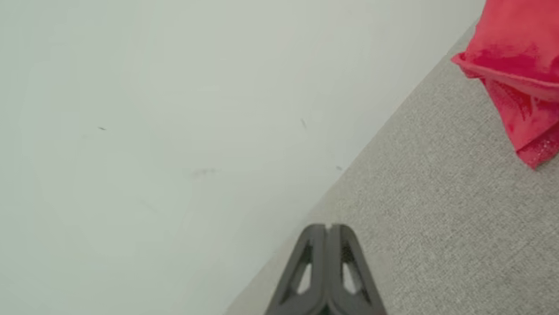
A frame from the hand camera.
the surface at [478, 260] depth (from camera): 20.2 cm
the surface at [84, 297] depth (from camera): 81.8 cm
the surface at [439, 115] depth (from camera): 33.4 cm
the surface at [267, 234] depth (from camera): 76.1 cm
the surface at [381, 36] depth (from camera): 63.4 cm
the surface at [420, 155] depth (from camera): 32.2 cm
